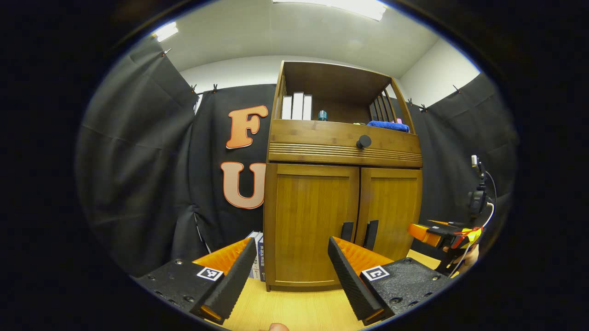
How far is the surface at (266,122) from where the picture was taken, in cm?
I'd estimate 85.7 centimeters.
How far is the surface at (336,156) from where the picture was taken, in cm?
I'd estimate 40.9 centimeters.
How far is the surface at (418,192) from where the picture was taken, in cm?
I'd estimate 36.4 centimeters.
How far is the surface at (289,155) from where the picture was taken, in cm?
I'd estimate 41.2 centimeters.
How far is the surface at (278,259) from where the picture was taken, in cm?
I'd estimate 38.6 centimeters.
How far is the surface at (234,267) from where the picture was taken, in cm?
I'd estimate 7.9 centimeters.
